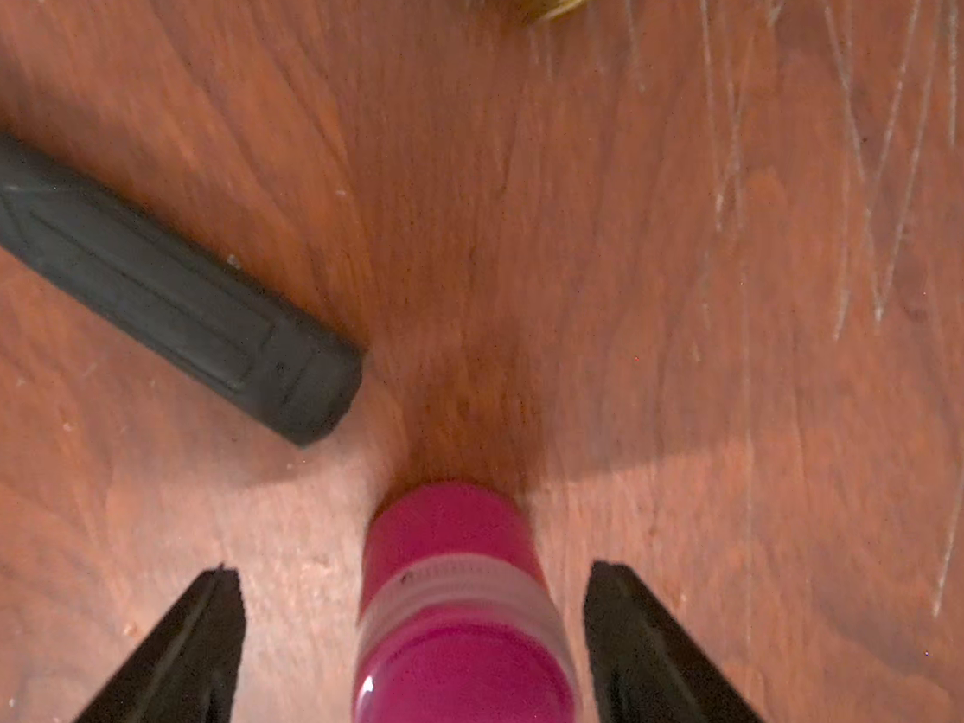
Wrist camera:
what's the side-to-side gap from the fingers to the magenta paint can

0.005 metres to the right

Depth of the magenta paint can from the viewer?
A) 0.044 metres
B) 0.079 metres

B

